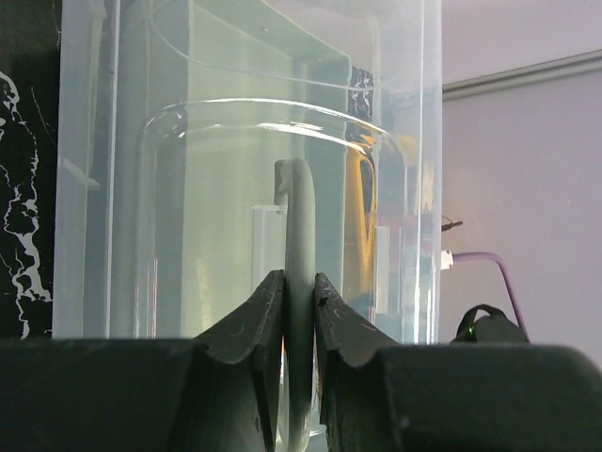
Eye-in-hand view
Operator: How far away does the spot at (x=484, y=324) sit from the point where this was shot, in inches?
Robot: around 12.8 inches
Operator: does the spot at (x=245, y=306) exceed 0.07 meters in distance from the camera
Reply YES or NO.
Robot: YES
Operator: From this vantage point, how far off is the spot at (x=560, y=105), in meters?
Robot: around 0.699 meters
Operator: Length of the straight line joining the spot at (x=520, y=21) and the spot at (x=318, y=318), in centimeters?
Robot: around 61.7 centimeters
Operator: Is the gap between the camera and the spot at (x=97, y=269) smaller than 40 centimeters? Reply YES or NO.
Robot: YES
